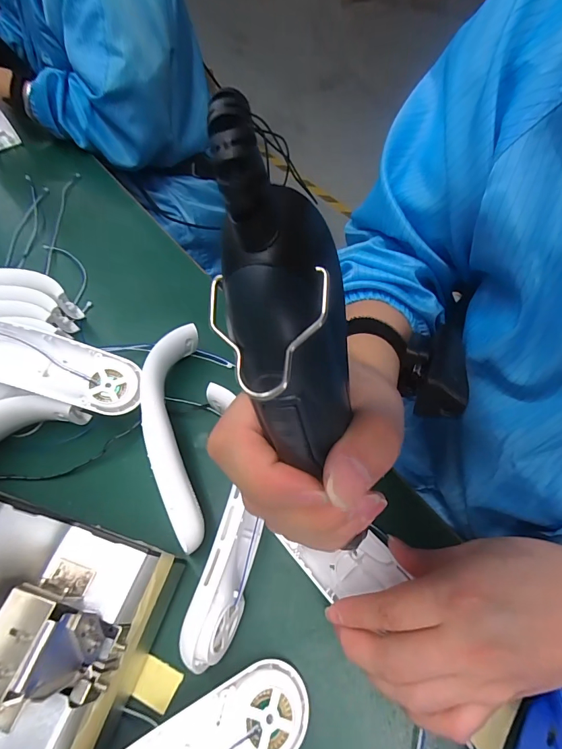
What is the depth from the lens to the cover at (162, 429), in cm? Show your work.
Edges: (180, 326), (189, 555)
Actual size across the view ≈ 19.8 cm
Size in the image = √((189 - 180)² + (555 - 326)²) = 229 px
Focal length ≈ 380 px
Depth = focal length · actual size / size in the image = 380 · 19.8 / 229 = 32.9 cm
